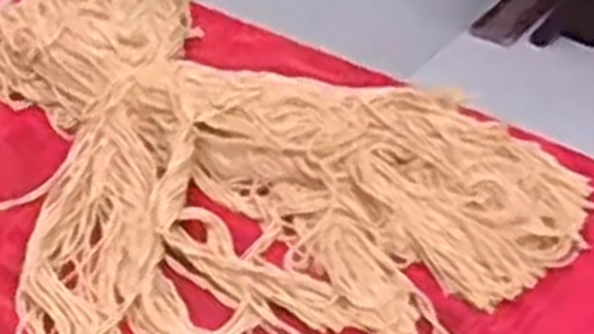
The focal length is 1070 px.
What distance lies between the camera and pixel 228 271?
1.777 feet

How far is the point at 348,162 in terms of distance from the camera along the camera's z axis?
58.0 centimetres

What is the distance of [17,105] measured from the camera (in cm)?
66.5

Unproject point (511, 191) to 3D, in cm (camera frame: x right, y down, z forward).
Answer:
(11.5, 1.3, 58.4)

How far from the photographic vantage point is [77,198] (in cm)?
58.5

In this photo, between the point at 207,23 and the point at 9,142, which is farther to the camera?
the point at 207,23

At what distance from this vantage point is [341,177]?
0.58 meters

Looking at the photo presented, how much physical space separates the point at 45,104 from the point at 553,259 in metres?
0.32

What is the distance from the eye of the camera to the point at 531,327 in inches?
21.20

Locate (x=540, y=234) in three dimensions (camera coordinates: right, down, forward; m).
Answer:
(0.126, 0.035, 0.565)

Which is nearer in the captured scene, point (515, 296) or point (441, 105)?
point (515, 296)

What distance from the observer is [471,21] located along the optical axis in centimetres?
241.7

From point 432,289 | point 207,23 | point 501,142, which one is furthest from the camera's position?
point 207,23

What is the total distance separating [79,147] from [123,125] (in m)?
0.03

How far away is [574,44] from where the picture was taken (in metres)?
2.29

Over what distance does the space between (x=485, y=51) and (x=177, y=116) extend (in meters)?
1.94

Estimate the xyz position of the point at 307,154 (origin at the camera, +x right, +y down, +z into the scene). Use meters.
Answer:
(0.006, -0.007, 0.584)

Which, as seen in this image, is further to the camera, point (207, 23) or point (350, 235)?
point (207, 23)

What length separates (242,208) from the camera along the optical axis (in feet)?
1.93

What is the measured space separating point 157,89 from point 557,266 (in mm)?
240

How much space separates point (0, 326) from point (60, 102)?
181mm

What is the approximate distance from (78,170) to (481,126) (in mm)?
229

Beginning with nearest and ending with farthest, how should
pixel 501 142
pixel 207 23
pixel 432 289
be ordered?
pixel 432 289 → pixel 501 142 → pixel 207 23
